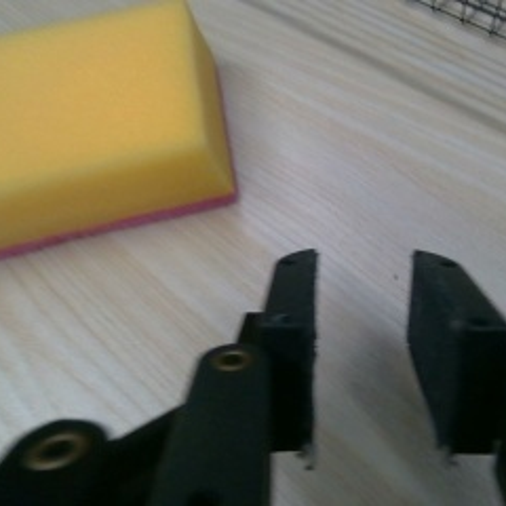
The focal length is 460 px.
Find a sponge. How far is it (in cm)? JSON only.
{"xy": [49, 127], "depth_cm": 13.2}
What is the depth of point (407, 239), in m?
0.138
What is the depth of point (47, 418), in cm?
12.5
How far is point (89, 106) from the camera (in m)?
0.134
